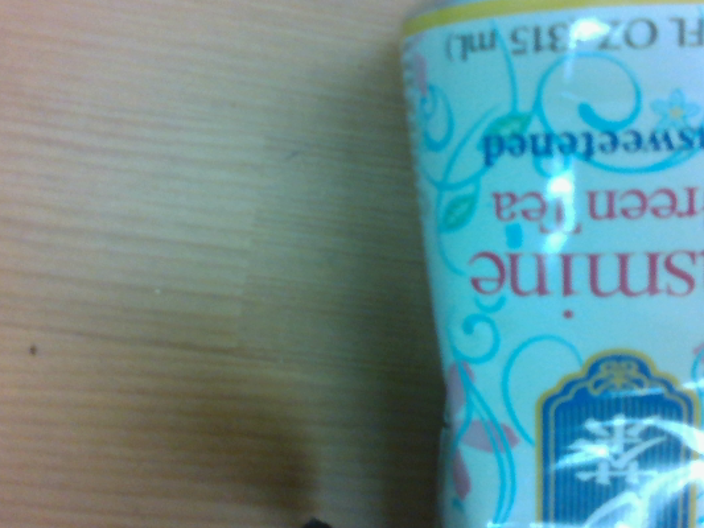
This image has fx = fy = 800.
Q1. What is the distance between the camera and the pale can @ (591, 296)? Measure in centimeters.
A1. 10.6 cm

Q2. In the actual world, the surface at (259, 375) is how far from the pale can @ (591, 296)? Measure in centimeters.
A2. 7.0 cm

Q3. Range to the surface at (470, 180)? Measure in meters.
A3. 0.108 m

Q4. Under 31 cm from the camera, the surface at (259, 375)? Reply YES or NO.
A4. YES

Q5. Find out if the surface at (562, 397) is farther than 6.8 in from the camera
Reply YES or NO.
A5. NO

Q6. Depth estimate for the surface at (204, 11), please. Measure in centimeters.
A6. 14.5 cm

